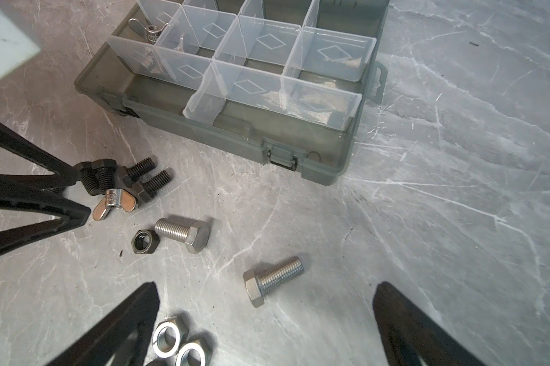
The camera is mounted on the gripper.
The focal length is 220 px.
[request] After swapping the positions of the silver bolt near (260, 283) and the black nut near (145, 241) in an editor, which side of the black nut near (145, 241) is the silver bolt near (260, 283) on, right or left?
[reply] Left.
[request] If this camera image were flipped horizontally once, which side of the black nut near (145, 241) would the silver bolt near (260, 283) be on: right or left?
[reply] Left.
